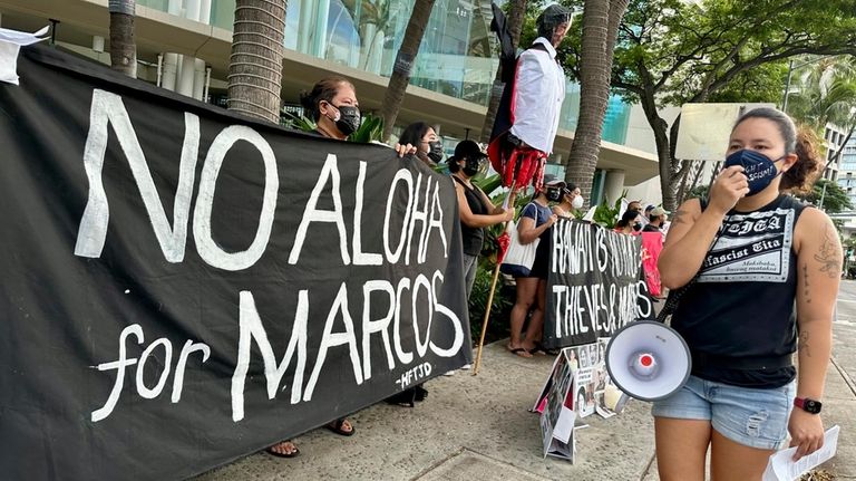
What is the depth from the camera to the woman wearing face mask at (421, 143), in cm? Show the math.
Edges: (405, 128), (442, 156)
Real size parallel to the image plane ≈ 30.4 cm
Size in pixels = √((442 - 405)² + (156 - 128)²) = 46 px
Focal length ≈ 630 px
Distance from the camera = focal length · real size / size in pixels = 630 · 30.4 / 46 = 416.3 cm
